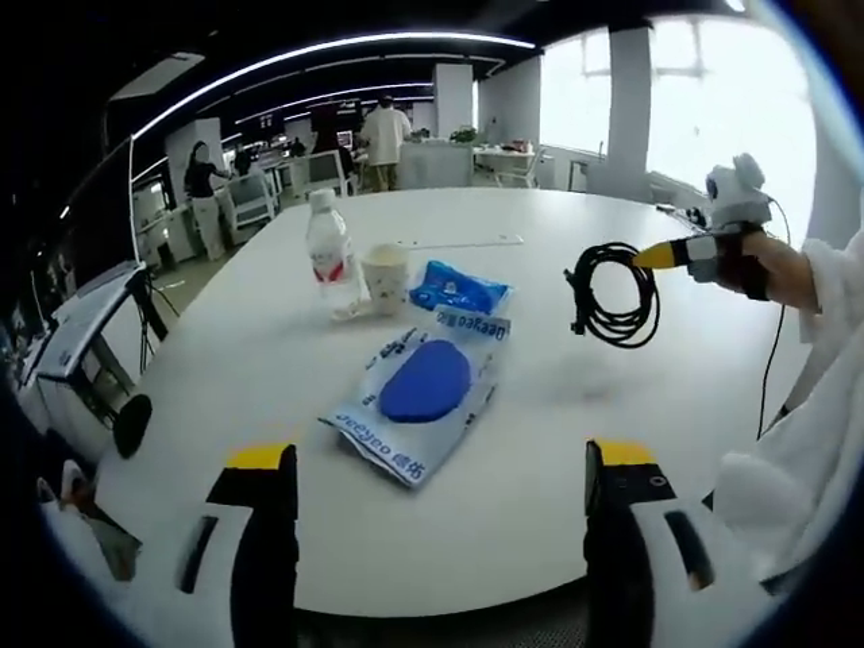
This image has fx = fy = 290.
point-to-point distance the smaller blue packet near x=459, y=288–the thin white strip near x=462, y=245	20.4 cm
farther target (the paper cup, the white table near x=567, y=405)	the paper cup
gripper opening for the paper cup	5.4 cm
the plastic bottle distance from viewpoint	31.7 cm
